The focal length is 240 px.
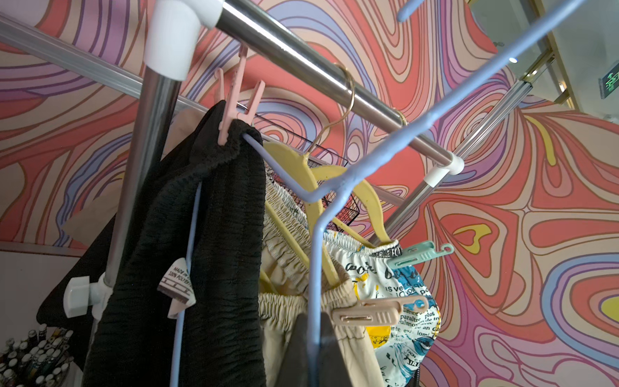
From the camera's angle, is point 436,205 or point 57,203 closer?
point 57,203

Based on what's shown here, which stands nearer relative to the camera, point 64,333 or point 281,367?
point 281,367

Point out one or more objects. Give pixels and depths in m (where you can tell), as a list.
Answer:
- blue hanger [372, 159]
- mint clothespin [418, 254]: 0.285 m

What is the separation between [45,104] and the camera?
1.397 ft

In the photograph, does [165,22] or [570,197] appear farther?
[570,197]

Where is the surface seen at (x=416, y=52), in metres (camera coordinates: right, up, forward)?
(0.273, 0.336, 0.598)

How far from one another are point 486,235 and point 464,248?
0.071 meters

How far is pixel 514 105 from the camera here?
0.741 m

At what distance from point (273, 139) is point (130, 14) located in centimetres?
33.3

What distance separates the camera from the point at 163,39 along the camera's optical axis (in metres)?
0.123

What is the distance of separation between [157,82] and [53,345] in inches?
16.65

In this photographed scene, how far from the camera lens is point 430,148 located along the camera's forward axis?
1.060 feet

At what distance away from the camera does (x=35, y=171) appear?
482 millimetres

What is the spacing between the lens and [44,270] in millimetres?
531

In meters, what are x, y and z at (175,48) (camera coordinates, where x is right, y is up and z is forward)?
(-0.073, 0.073, 0.128)

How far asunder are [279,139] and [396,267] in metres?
0.431

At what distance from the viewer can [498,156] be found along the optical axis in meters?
0.745

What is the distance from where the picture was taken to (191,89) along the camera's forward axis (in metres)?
0.487
